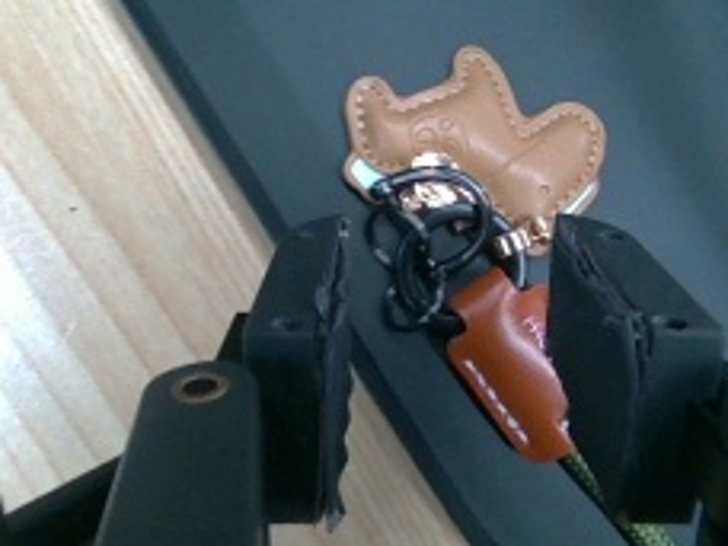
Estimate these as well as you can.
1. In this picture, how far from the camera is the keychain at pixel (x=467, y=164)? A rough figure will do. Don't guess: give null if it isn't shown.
149 millimeters.
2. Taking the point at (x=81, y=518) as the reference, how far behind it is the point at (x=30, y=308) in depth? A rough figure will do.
87 millimeters.
